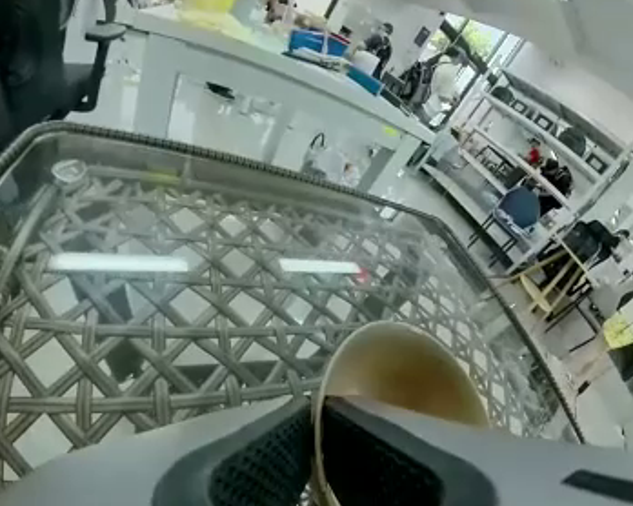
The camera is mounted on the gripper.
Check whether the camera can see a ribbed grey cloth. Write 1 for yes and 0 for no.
0
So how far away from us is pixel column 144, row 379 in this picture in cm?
12.8 cm.
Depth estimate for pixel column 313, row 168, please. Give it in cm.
109.7 cm.
